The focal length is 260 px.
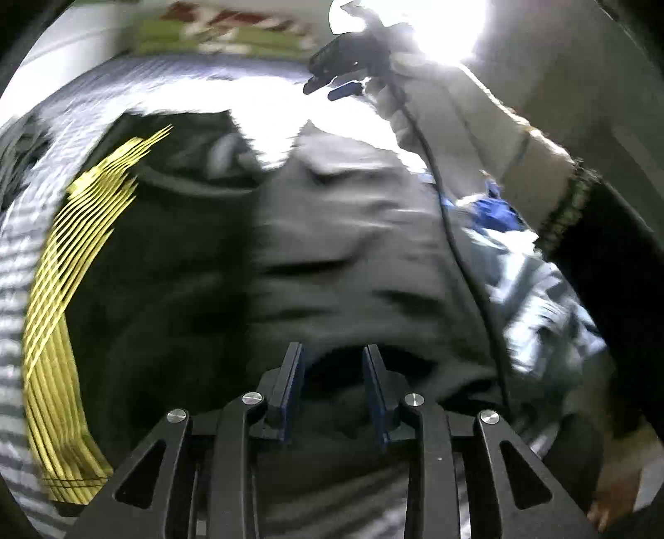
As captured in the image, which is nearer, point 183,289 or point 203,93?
point 183,289

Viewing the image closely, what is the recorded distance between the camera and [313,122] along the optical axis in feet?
1.152

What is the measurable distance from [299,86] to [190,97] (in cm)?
31.2

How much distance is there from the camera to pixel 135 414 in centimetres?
12.2

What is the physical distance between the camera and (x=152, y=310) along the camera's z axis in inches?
6.64

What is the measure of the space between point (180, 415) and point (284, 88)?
604mm

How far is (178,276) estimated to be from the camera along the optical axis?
19.0cm

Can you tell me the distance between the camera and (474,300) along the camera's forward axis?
24.4 centimetres

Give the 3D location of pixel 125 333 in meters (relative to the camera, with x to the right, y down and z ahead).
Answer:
(-0.162, 0.040, 0.148)

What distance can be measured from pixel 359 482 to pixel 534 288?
303mm

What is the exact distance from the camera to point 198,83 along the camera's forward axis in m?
0.339

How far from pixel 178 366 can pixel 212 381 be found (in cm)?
2.9

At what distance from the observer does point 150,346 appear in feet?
0.507

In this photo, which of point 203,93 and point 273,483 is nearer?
point 273,483

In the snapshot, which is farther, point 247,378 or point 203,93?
point 203,93

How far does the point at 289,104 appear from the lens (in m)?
0.376

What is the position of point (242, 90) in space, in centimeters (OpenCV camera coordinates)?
(-17.3, -36.9, 36.4)
